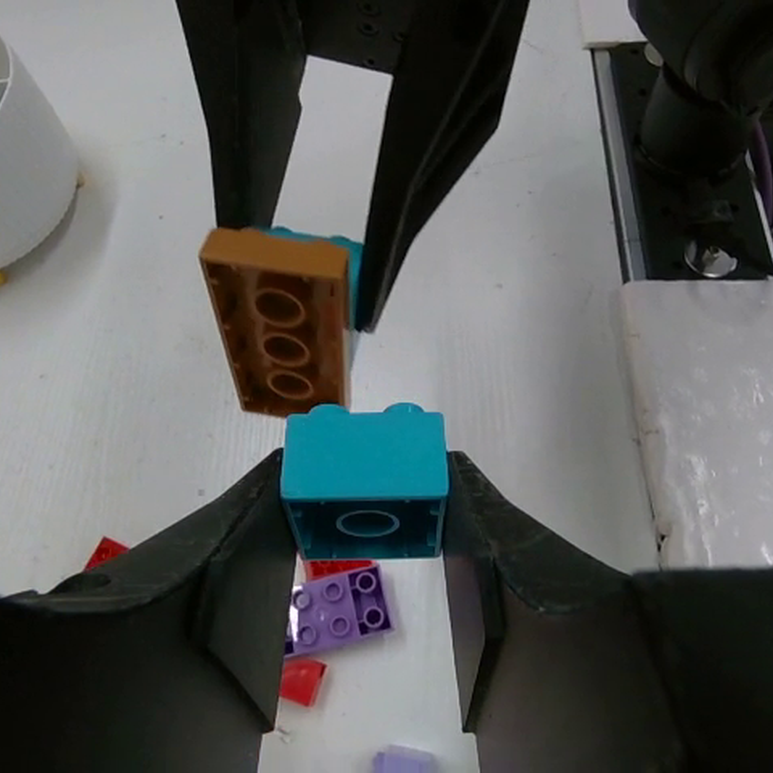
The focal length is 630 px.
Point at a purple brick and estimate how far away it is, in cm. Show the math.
Position in the image: (340, 611)
Edge pixels: (324, 578), (340, 646)
Size in the image = √((340 − 324)² + (646 − 578)²) = 70 px
Real size ≈ 3.1 cm
Distance = focal length × real size / size in the image = 630 × 3.1 / 70 = 27.9 cm
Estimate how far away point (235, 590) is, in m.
0.088
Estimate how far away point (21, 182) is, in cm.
36.5
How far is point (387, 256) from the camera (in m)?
0.161
